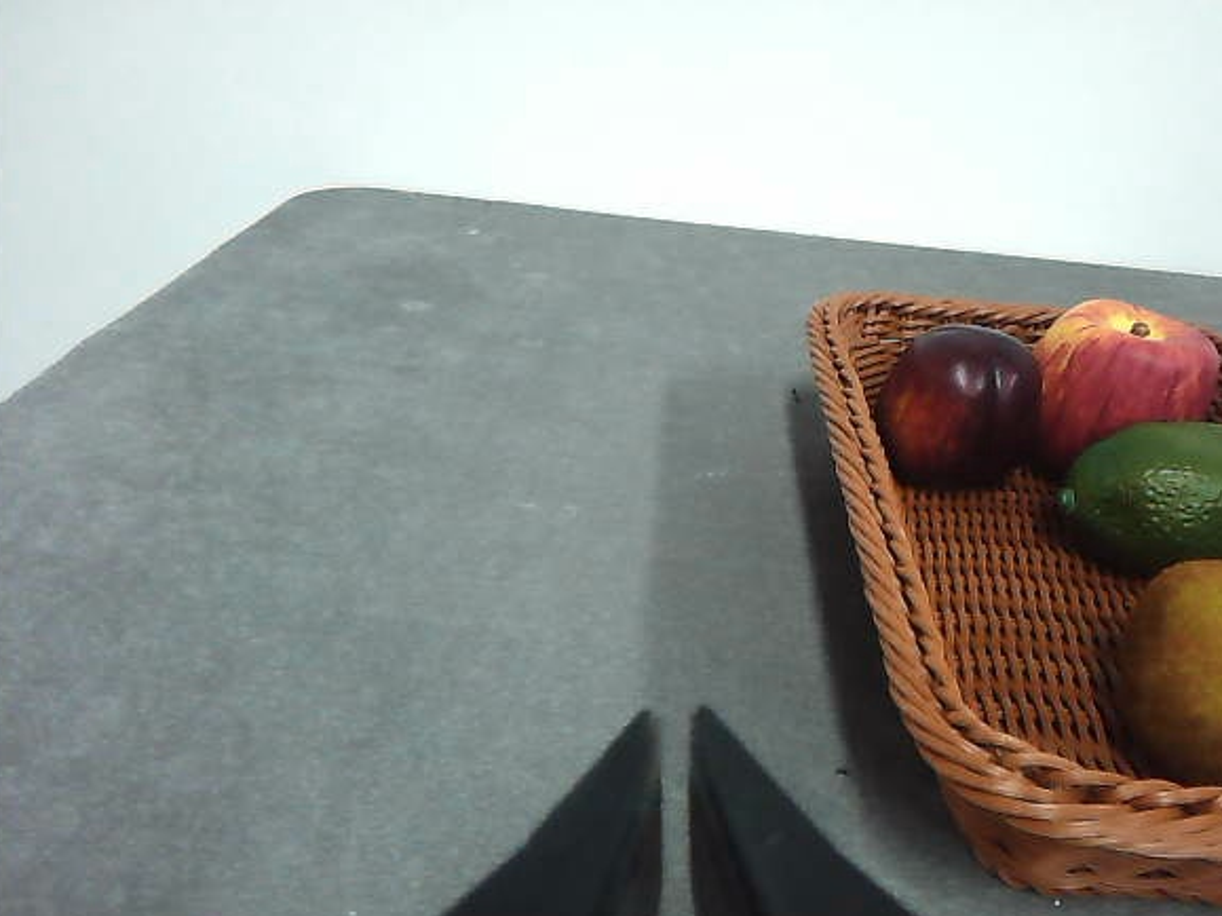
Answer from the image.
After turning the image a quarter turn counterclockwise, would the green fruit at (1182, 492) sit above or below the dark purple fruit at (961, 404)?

above

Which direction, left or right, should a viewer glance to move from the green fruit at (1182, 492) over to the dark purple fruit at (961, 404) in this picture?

left

